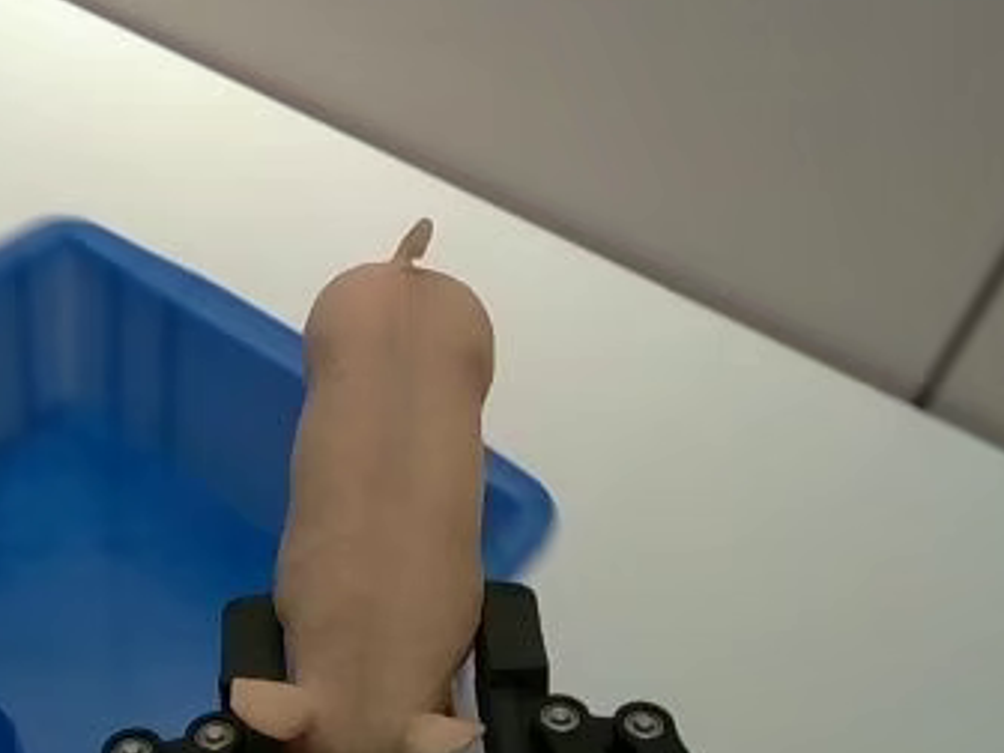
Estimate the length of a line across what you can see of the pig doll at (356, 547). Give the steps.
True size ≈ 2.8 cm
Edges: (282, 543), (478, 554)
Size in pixels = √((478 − 282)² + (554 − 543)²) = 196 px
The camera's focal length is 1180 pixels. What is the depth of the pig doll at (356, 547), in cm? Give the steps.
Depth = focal length × true size ÷ size in pixels = 1180 × 2.8 ÷ 196 = 16.9 cm
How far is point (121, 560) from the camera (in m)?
0.345
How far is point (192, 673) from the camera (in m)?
0.322
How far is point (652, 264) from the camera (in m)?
0.504
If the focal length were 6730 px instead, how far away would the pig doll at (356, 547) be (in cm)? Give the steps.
Depth = focal length × true size ÷ size in pixels = 6730 × 2.8 ÷ 196 = 96.1 cm
